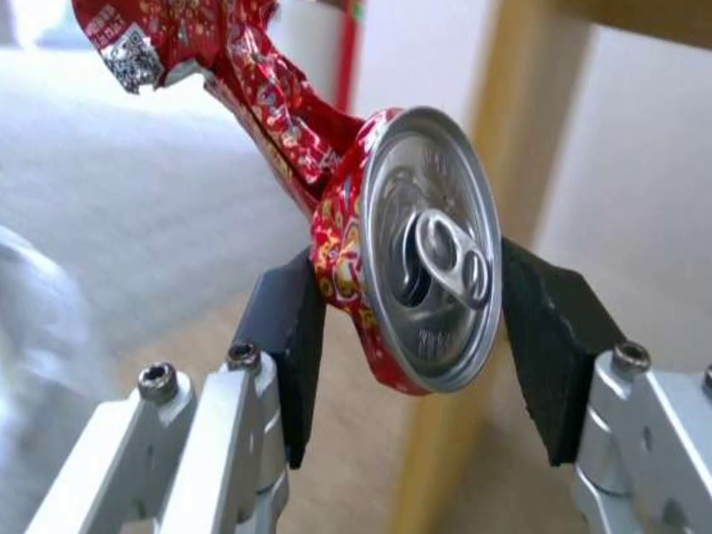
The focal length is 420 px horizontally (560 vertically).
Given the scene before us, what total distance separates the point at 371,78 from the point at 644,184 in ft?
2.21

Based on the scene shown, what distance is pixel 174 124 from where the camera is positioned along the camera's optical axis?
1.87 m

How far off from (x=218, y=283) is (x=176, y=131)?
0.98 metres

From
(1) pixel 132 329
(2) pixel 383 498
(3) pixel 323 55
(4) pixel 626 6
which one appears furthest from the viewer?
(3) pixel 323 55

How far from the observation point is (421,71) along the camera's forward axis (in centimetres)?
103.1

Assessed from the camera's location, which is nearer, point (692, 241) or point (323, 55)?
point (692, 241)

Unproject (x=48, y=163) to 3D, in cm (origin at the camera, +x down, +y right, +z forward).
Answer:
(-25.0, -98.9, 137.9)

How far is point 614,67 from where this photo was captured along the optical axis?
32.00 inches

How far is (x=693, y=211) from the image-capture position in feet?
2.58

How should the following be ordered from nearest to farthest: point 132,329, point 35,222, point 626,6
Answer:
point 626,6 < point 132,329 < point 35,222

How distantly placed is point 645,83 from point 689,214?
21.5 cm

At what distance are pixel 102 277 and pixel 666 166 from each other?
49.10 inches

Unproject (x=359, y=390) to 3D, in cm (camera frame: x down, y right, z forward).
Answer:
(19.0, 0.7, 85.3)

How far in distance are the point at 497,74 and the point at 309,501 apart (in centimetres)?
54.8

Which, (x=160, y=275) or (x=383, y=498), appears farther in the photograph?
(x=160, y=275)

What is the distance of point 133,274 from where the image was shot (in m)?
1.03

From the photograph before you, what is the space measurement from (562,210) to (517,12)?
0.72 m

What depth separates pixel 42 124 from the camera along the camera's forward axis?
1604 millimetres

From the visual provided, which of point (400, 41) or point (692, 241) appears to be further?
point (400, 41)

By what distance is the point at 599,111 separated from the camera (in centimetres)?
84.4

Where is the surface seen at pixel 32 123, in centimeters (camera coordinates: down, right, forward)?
(-39.8, -119.3, 158.8)

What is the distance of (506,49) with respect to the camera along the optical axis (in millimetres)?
312

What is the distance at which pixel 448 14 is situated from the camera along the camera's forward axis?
963mm
